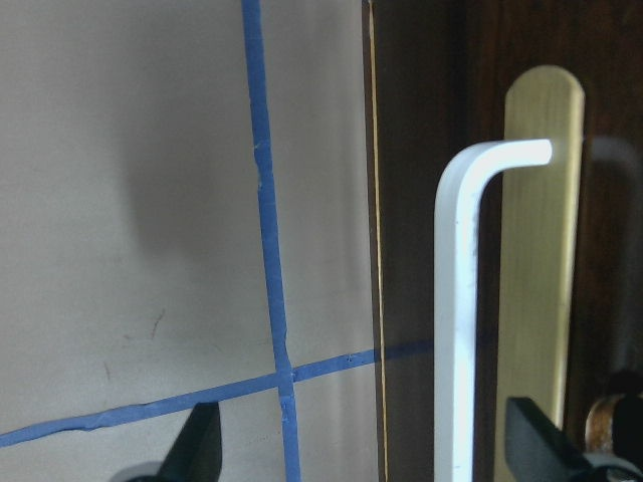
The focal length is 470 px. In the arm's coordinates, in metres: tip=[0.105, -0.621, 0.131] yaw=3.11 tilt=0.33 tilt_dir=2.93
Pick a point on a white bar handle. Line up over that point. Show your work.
White bar handle: at (457, 300)
Where the gripper would land: (274, 302)
Offset right in the picture ≈ 0.026 m
Offset up in the picture ≈ 0.041 m
Picture right, in the arm's axes = (cos(yaw), sin(yaw)) = (cos(3.11), sin(3.11)) = (-1.000, 0.032)
Picture up, in the arm's axes = (-sin(yaw), cos(yaw)) = (-0.032, -1.000)
Move = offset right · picture right + offset up · picture up = 0.026 · (-1.000, 0.032) + 0.041 · (-0.032, -1.000) = (-0.027, -0.040) m
Goal = tip + move = (0.105, -0.621) + (-0.027, -0.040) = (0.078, -0.661) m
Distance to move = √((-0.027)² + (-0.040)²) = 0.048 m
Lined up before the move (within 0.02 m)? 0.048 ≥ 0.02, so no
